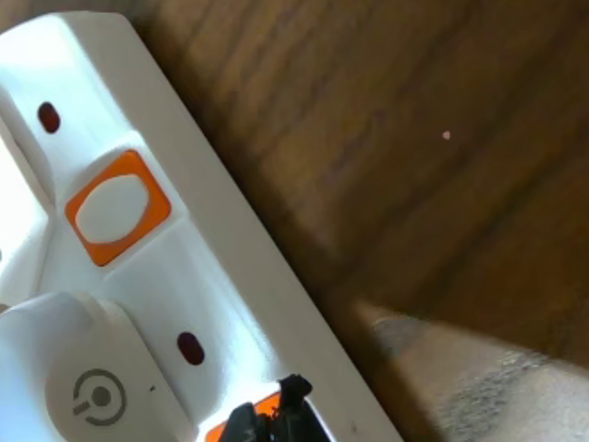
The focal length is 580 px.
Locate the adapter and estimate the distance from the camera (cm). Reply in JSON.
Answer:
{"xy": [72, 412], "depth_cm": 8.8}

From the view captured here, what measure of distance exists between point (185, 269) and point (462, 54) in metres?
0.060

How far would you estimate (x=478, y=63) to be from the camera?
0.297ft

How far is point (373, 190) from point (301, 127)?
18 mm

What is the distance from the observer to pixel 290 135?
0.368 feet

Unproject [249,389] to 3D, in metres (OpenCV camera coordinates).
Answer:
(-0.008, 0.031, 0.106)

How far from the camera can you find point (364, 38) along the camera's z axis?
0.100 m

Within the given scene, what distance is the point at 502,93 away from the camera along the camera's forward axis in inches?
3.54

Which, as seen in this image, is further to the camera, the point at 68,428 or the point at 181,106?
the point at 181,106

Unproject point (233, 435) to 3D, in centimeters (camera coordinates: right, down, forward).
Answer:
(-0.9, 3.2, 8.5)

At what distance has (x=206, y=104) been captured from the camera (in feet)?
0.400

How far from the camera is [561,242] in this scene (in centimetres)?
9.0

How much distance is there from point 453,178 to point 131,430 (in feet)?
0.220

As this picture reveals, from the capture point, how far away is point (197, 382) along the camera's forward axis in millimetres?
108

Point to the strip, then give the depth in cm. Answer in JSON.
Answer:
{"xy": [131, 278], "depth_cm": 11.3}

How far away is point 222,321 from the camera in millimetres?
107

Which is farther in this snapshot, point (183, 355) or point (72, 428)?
point (183, 355)

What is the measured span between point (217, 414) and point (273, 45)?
70 millimetres
